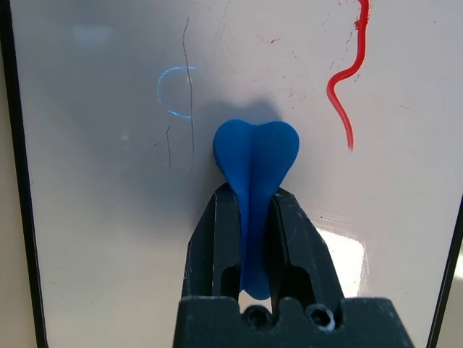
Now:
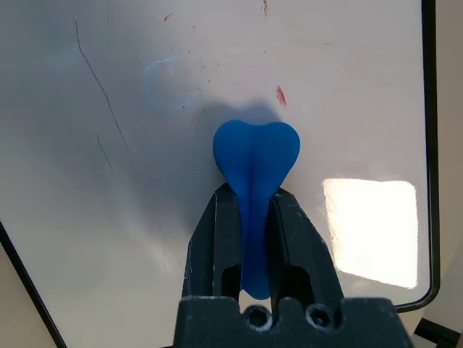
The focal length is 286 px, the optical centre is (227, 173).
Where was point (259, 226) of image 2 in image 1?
moved
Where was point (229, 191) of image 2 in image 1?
on the gripper
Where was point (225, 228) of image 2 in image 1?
on the gripper
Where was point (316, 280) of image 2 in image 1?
on the gripper
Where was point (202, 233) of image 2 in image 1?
on the gripper
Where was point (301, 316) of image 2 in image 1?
on the gripper
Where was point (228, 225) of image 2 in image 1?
on the gripper
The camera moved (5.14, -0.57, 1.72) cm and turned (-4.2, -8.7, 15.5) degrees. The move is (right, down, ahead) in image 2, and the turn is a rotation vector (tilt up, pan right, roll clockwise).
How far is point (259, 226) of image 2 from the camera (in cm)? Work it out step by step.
In image 1: it moved, so can't triangulate
Depth ≈ 11.0 cm
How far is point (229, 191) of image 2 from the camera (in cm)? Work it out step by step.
In image 1: it moves with the camera, so can't triangulate
Depth ≈ 10.6 cm
